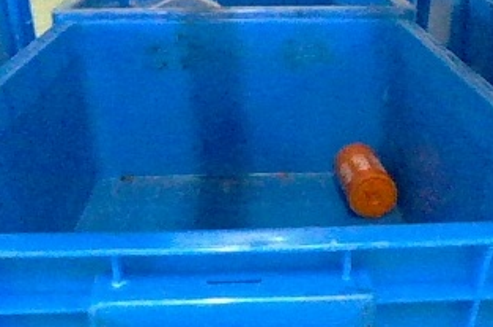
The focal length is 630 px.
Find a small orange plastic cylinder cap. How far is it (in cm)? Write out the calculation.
Location: (369, 189)
Edges: (344, 191), (385, 170)
Size in pixels = sqrt((385 - 344)**2 + (191 - 170)**2) = 46 px
Actual size ~ 4.0 cm
Distance from the camera = focal length * actual size / size in pixels = 630 * 4.0 / 46 = 54.8 cm
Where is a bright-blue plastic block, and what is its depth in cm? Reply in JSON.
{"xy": [131, 194], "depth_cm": 62.2}
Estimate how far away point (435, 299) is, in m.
0.23
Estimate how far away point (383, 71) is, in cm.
60.7
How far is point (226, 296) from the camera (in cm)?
22.0
